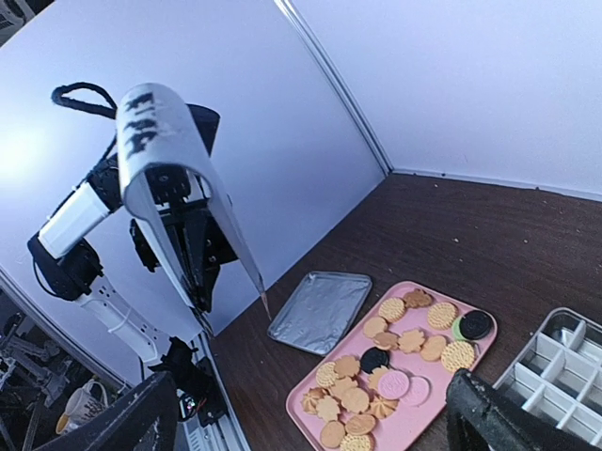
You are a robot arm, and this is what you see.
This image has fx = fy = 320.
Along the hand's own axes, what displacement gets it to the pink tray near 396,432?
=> 0.116 metres to the right, 0.301 metres down and 0.143 metres forward
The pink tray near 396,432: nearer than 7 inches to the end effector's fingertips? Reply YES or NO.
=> NO
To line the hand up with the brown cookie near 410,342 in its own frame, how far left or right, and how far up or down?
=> 0.154 metres to the right and 0.250 metres down
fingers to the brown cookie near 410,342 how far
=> about 0.397 metres
